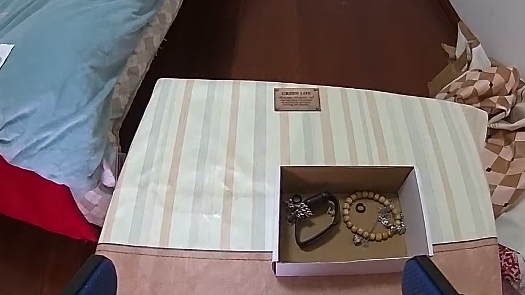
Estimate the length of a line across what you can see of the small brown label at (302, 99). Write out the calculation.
True size ~ 7.4 cm
Opposite edges: (274, 99), (319, 99)
Apparent size = 319 - 274 = 45 px
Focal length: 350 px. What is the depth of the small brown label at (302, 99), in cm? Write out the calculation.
Depth = focal length * true size / apparent size = 350 * 7.4 / 45 = 57.6 cm
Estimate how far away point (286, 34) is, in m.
1.345
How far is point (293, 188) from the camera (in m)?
0.458
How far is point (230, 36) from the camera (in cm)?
135.4
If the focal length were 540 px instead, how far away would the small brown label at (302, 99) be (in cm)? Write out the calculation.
Depth = focal length * true size / apparent size = 540 * 7.4 / 45 = 88.8 cm
